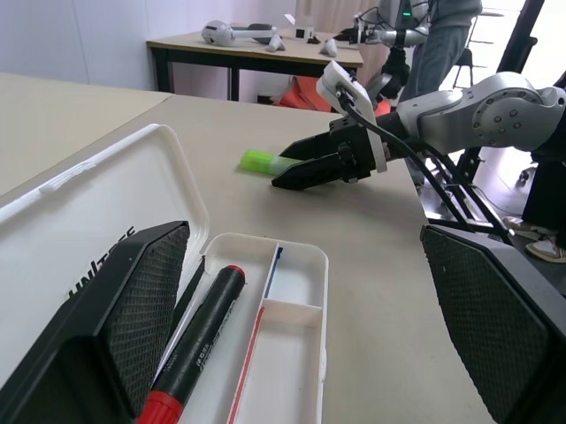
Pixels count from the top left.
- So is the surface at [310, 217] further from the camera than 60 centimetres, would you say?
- No
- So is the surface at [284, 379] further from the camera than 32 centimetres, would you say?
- No
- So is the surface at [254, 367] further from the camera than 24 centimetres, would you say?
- No
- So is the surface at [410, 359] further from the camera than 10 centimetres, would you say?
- Yes
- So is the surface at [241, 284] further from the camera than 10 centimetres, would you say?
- Yes
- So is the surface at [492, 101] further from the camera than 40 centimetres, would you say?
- No
